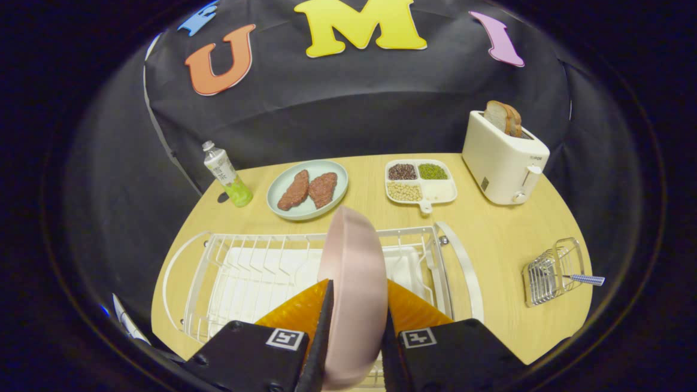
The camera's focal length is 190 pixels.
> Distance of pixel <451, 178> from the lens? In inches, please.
17.0 inches.
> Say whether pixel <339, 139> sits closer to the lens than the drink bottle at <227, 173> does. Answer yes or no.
No.
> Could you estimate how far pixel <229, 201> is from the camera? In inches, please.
20.7 inches.
